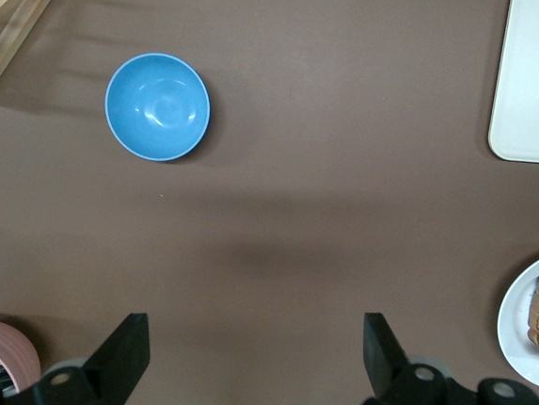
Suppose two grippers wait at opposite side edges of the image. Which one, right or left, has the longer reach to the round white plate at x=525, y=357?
left
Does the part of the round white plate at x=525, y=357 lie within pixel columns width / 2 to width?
yes
